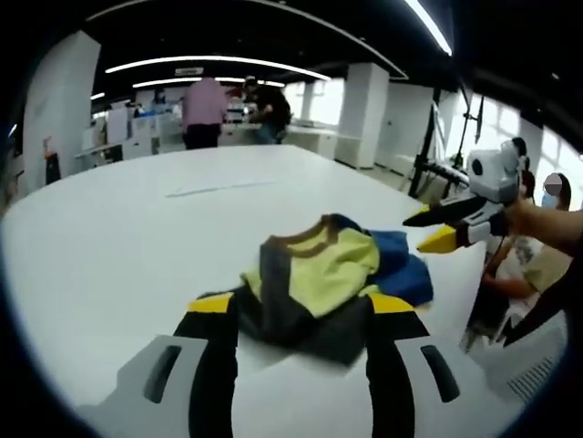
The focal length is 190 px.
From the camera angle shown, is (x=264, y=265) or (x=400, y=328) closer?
(x=400, y=328)

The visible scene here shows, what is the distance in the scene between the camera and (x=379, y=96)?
3.683 m

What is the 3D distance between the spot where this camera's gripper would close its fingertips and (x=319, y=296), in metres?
0.097

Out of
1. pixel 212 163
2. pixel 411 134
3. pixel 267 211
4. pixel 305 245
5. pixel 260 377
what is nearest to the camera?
pixel 260 377

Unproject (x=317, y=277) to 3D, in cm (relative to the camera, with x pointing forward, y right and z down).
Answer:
(23.1, 2.3, 7.8)

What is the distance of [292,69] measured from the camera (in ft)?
14.368

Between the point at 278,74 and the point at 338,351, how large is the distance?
7061 millimetres

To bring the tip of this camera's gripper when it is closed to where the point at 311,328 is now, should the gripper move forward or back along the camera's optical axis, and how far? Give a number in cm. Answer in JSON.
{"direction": "forward", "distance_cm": 4.8}

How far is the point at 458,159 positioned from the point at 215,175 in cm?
186.5

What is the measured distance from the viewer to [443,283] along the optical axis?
25.2cm

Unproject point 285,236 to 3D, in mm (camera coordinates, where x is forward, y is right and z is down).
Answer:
(332, -23, 38)

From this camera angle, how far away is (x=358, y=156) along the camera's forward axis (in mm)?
4033

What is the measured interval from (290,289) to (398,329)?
0.546 feet

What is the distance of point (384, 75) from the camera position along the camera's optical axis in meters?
3.457

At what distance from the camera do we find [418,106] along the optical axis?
11.512ft

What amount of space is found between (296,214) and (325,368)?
0.302m

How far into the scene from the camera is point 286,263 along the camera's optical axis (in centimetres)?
25.6

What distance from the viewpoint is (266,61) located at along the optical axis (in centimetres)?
389.8

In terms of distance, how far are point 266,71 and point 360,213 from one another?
664.9 centimetres

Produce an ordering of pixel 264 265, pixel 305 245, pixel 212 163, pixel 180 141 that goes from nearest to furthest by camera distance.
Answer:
pixel 264 265, pixel 305 245, pixel 212 163, pixel 180 141

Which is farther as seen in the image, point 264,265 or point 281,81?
point 281,81

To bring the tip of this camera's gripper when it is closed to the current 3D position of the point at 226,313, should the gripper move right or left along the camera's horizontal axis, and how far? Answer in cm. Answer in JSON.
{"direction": "left", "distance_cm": 3.2}

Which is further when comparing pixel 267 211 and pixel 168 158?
pixel 168 158

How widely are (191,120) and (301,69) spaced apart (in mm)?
4562

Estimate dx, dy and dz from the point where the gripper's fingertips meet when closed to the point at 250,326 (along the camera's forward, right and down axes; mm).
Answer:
(28, -42, 52)

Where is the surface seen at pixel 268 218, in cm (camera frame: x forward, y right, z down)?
(37.8, -6.0, 0.8)

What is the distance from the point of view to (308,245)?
0.988 feet
